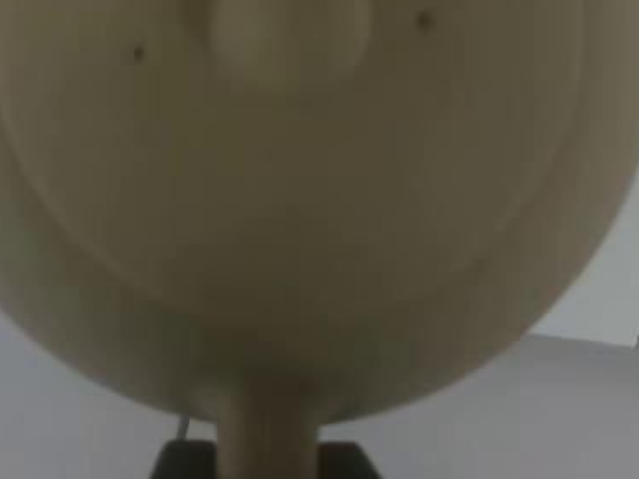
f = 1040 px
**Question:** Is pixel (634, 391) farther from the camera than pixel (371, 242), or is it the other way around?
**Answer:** pixel (634, 391)

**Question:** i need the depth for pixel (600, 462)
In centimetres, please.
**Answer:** 36.1 cm

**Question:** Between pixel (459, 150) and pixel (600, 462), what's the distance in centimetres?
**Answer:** 28.0 cm

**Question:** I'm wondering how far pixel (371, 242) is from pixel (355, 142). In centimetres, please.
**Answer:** 1.0 cm

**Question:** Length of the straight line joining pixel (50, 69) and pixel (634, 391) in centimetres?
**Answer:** 30.2 cm

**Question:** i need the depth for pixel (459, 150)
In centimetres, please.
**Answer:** 10.5 cm

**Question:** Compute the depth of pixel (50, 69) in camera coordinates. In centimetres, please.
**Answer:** 9.8 cm

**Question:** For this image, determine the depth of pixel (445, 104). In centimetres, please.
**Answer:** 10.4 cm

